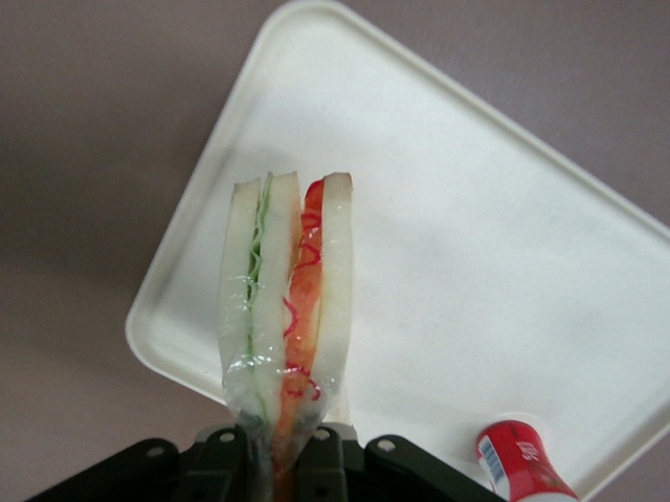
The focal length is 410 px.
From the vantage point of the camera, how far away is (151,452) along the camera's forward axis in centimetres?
10.7

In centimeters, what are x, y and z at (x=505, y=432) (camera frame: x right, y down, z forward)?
(13.0, 13.7, 31.3)

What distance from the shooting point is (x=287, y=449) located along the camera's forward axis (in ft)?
0.37

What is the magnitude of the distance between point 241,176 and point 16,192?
0.504 ft

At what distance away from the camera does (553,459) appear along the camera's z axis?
33.5 centimetres

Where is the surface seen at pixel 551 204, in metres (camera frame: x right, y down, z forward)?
(0.140, -0.034, 0.265)

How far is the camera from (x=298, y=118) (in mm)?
246

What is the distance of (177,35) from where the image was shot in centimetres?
23.5

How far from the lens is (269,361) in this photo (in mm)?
123

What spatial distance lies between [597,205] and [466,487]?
9.35 inches

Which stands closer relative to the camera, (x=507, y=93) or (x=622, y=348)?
(x=507, y=93)

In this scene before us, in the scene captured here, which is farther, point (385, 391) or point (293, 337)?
point (385, 391)

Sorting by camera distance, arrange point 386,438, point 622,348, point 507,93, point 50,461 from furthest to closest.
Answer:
point 50,461 > point 622,348 > point 507,93 > point 386,438

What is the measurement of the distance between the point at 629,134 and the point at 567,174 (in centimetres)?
4.1

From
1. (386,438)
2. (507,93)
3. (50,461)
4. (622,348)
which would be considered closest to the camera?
(386,438)

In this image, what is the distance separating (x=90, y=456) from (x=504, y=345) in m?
0.35

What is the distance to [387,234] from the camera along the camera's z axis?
273mm

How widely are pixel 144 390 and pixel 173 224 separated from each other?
5.58 inches

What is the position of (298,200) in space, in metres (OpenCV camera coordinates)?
(-0.015, -0.021, 0.152)

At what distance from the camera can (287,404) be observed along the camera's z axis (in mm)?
118

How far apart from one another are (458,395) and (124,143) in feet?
0.98

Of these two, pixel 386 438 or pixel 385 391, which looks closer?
pixel 386 438

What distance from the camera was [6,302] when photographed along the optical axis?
0.29 metres
